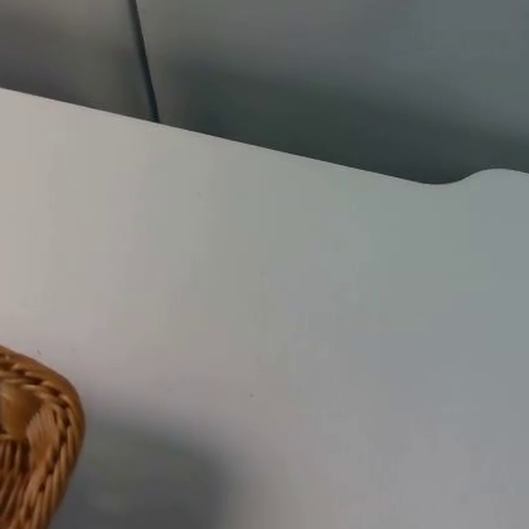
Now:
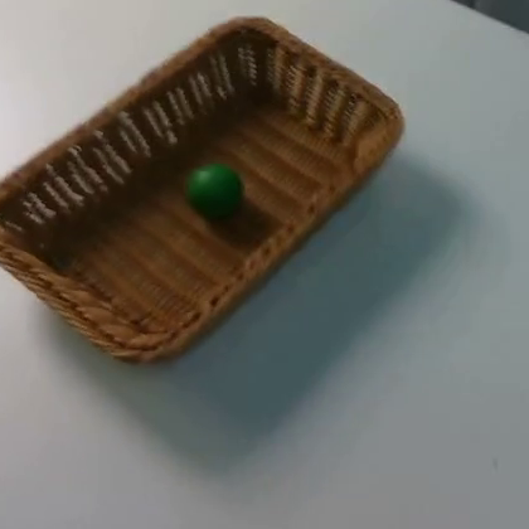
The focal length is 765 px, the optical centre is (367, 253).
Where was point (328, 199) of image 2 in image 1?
out of view
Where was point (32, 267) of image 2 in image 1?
out of view
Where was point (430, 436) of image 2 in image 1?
out of view
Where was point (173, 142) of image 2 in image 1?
out of view
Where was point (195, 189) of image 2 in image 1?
out of view
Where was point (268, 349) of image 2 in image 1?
out of view
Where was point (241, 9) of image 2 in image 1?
out of view
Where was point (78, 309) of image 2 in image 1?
out of view
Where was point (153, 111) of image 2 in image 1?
out of view
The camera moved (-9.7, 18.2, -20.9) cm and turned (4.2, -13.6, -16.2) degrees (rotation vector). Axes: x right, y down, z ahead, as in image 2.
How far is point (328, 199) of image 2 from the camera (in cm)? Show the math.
Match in image 1: out of view, so can't triangulate
Depth ≈ 58.1 cm
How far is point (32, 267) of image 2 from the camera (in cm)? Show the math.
Match in image 1: out of view, so can't triangulate
Depth ≈ 53.6 cm
